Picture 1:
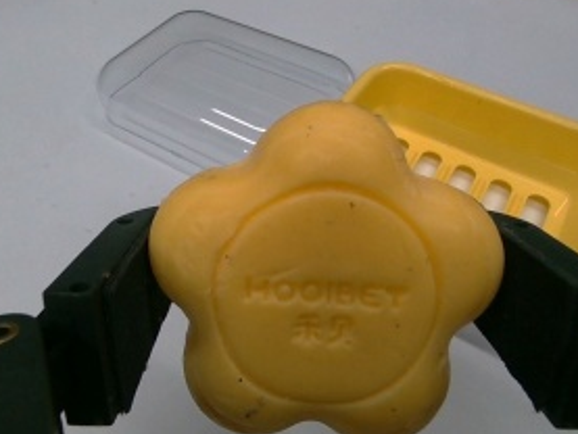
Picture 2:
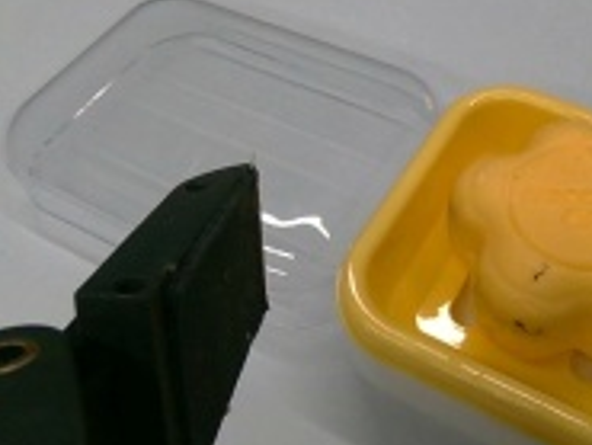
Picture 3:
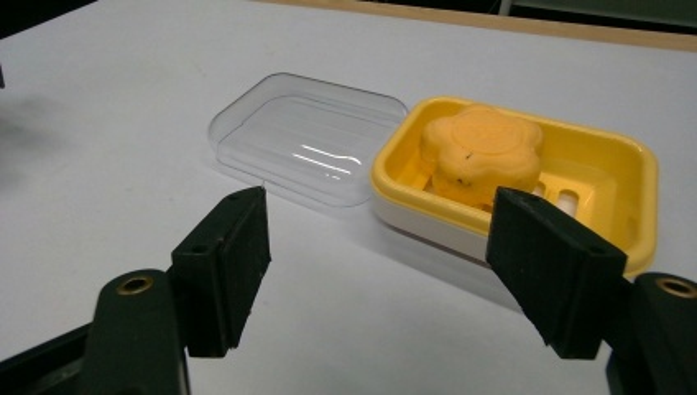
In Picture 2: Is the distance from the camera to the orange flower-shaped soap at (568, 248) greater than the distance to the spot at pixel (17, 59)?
No.
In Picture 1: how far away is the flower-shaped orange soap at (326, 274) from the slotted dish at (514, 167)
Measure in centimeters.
~18.7 centimeters.
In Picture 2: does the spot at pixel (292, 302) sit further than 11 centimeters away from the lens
Yes.
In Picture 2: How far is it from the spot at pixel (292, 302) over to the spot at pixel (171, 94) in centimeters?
~10.4 centimeters.
